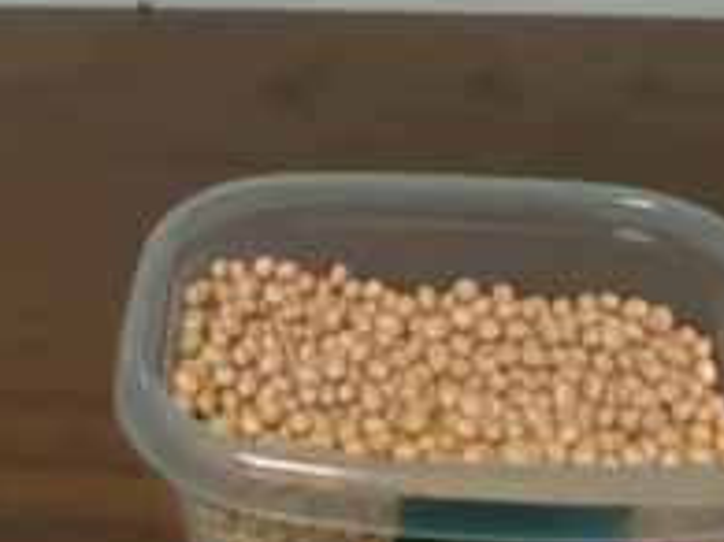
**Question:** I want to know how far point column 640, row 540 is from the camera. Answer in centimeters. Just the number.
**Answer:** 24.8

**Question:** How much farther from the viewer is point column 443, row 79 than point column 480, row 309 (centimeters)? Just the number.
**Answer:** 21.8

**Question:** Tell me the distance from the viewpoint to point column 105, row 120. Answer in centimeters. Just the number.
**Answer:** 50.5

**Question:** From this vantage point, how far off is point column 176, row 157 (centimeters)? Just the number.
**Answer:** 48.2

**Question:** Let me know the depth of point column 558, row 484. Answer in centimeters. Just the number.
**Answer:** 24.7

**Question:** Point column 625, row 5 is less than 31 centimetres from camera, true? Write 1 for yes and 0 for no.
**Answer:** 0

